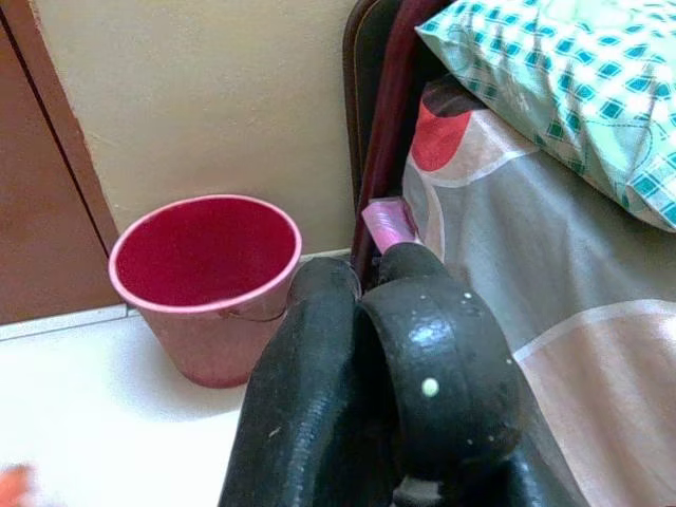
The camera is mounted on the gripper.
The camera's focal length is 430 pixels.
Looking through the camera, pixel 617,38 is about 39 centimeters away.
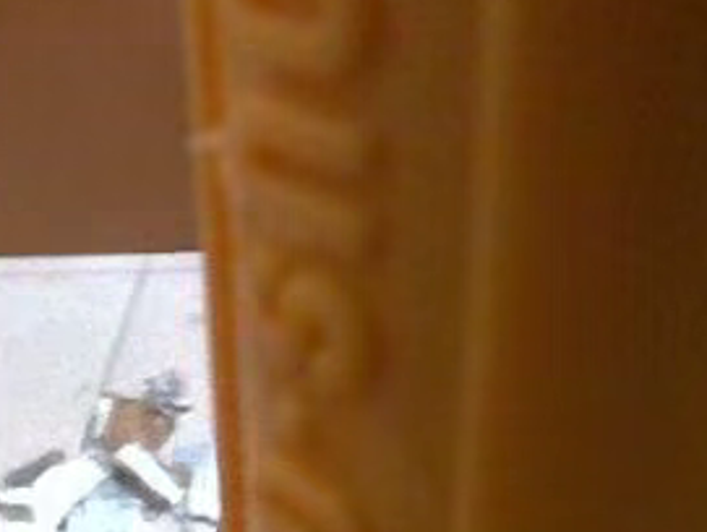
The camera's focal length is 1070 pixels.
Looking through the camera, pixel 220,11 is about 5 centimeters away.
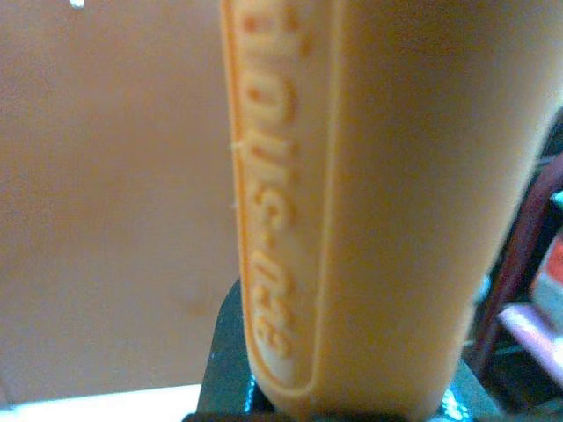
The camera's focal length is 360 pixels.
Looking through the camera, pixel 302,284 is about 6 centimeters away.
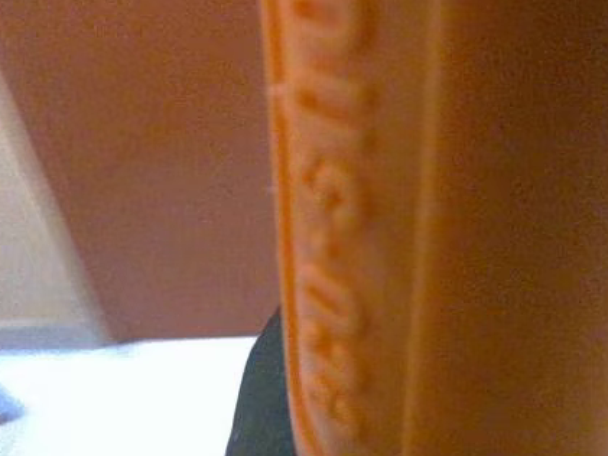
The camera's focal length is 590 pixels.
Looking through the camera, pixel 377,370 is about 6 centimeters away.
